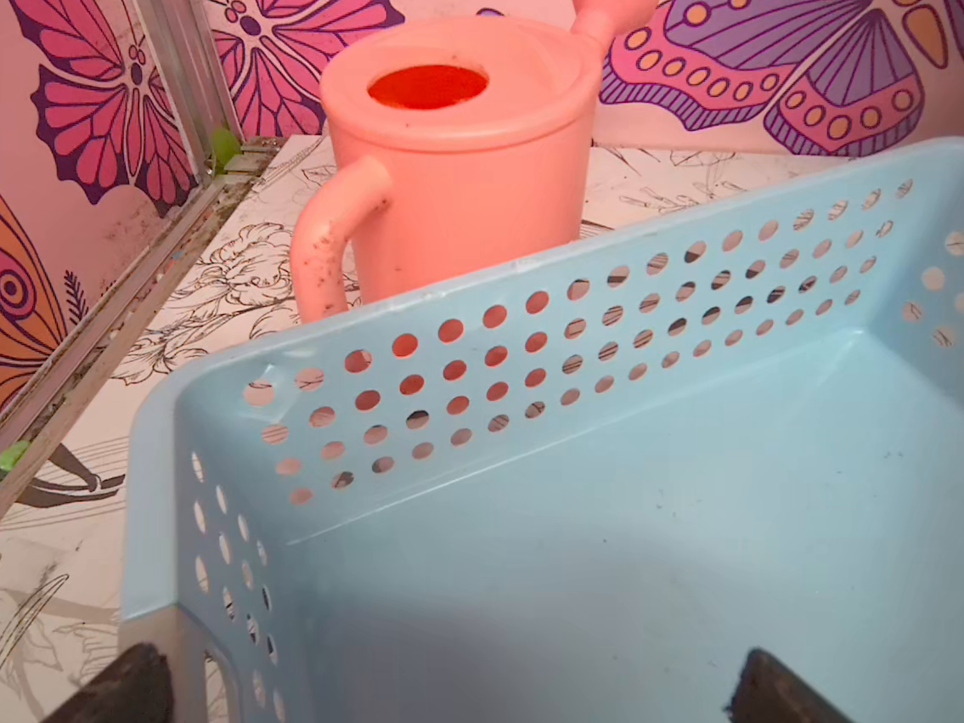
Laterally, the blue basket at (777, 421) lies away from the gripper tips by 13.2 cm to the right.
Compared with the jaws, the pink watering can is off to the left.
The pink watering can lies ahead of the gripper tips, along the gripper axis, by 11.9 cm.
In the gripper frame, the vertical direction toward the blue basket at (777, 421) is down.
